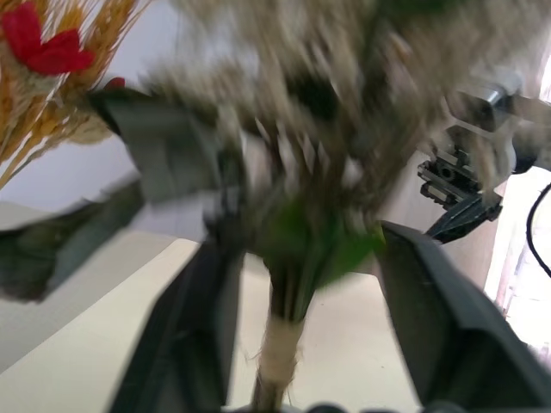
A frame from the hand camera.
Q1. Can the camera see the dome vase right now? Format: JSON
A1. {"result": false}

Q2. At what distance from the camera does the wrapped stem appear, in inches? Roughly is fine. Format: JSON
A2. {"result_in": 4}

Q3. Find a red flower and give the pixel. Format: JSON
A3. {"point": [47, 48]}

